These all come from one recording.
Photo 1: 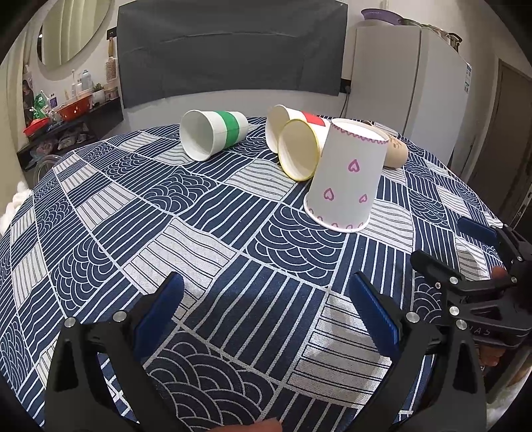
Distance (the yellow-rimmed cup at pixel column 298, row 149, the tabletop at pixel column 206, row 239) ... 15.2 centimeters
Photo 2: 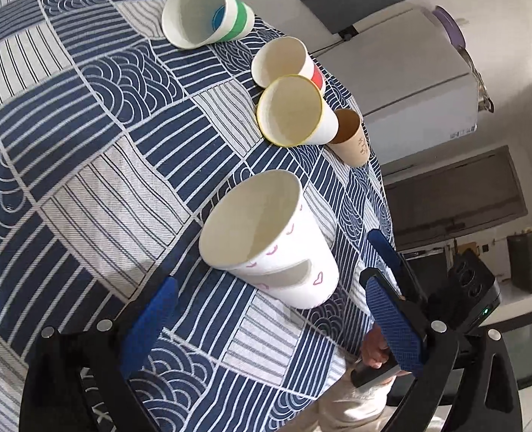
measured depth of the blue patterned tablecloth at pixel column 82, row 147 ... 10.2 centimeters
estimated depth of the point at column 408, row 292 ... 22.2 centimeters
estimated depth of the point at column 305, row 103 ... 20.5 centimeters
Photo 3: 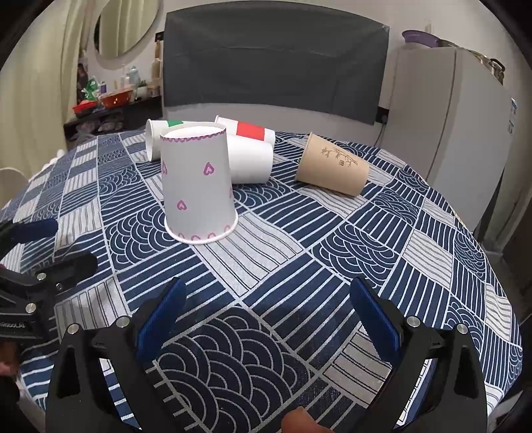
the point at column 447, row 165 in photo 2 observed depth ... 226.1 centimeters
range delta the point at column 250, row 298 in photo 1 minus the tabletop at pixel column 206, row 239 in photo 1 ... -3.6 centimeters
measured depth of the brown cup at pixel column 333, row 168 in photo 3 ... 22.8 centimeters
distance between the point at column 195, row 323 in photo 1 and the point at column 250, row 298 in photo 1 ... 4.1 centimeters
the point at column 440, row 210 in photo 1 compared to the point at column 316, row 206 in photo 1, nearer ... The point at column 316, row 206 in photo 1
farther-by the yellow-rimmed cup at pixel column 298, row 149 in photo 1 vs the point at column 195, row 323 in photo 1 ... 12.4 centimeters
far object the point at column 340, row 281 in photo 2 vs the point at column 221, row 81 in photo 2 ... The point at column 340, row 281 in photo 2
